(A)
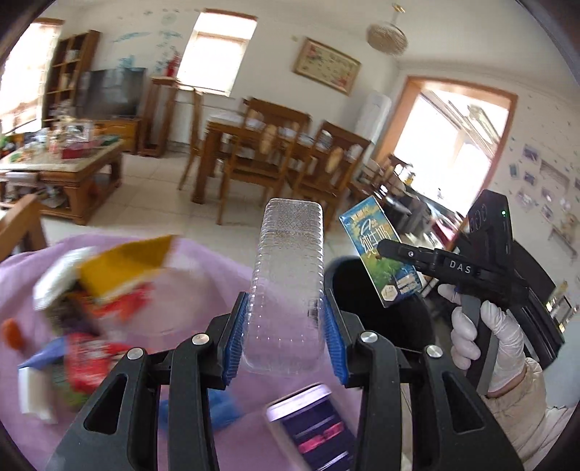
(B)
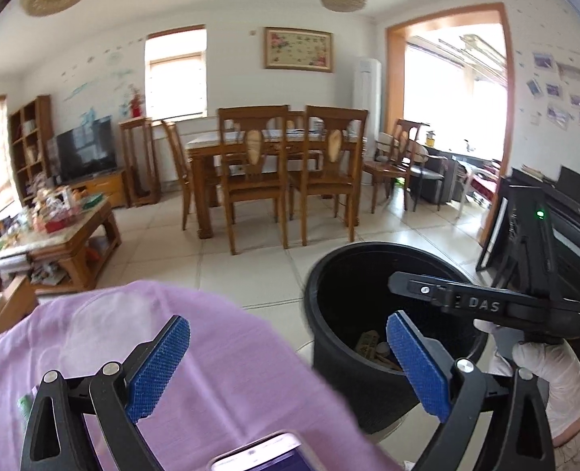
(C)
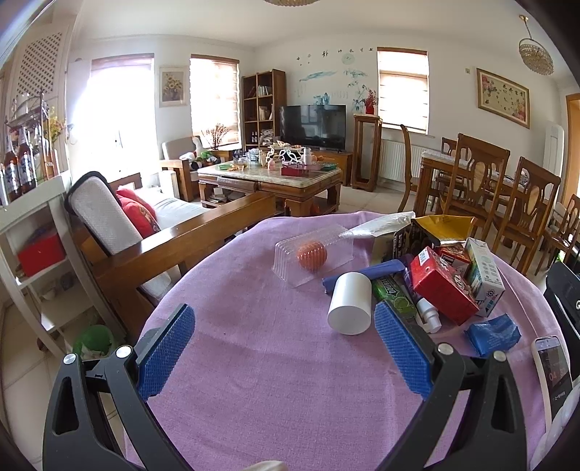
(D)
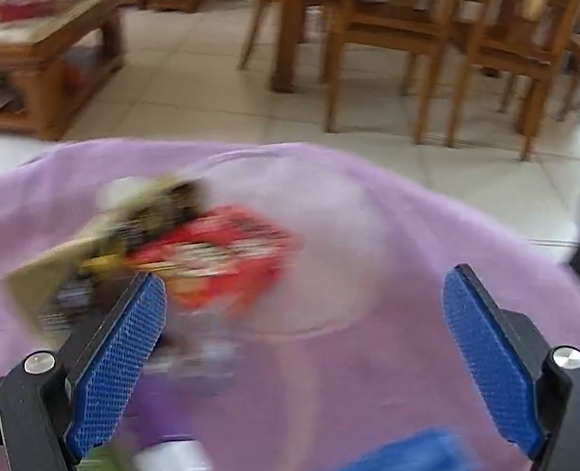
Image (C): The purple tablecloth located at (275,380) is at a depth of 0.17m.
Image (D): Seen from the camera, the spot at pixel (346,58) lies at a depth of 2.40m.
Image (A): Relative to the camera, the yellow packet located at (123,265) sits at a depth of 0.20m.
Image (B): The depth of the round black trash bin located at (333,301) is 0.42m.
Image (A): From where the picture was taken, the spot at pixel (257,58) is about 2.45m away.
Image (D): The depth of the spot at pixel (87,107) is 1.74m.
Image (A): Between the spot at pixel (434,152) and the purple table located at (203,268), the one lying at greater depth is the spot at pixel (434,152).
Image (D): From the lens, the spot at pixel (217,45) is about 2.36m away.
